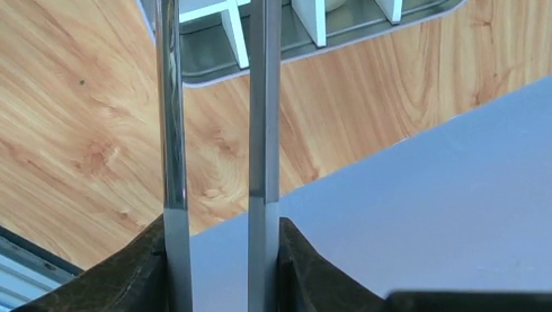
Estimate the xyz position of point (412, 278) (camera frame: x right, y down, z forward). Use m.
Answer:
(0.127, 0.114, 0.456)

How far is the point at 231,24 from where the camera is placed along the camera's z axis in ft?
0.827

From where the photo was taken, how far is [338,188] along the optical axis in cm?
52.8

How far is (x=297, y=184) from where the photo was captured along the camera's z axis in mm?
479

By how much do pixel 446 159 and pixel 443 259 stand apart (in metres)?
0.109

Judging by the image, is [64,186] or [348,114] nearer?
[64,186]

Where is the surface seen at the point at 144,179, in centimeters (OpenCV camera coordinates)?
(-11.3, 2.0, 40.7)

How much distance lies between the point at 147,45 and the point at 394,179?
0.307 m

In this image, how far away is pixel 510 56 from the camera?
42.2 centimetres

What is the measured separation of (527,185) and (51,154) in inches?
16.74

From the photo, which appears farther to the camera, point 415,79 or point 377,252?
point 377,252

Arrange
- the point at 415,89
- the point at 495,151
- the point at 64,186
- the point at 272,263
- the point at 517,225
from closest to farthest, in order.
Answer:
the point at 272,263 < the point at 64,186 < the point at 415,89 < the point at 517,225 < the point at 495,151

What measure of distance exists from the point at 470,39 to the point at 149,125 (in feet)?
0.852

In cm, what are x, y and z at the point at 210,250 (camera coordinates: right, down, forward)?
(-7.4, 10.5, 53.0)

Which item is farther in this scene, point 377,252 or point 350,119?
point 377,252

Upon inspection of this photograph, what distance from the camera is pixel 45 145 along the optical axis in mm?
347

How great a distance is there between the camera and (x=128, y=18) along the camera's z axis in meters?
0.290

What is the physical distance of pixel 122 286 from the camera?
0.085 meters

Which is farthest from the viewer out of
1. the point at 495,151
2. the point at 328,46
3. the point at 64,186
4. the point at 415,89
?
the point at 495,151

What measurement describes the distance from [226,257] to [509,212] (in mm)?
283

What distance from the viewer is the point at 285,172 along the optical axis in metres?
0.457

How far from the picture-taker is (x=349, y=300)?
0.079 metres

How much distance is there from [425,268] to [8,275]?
0.404m
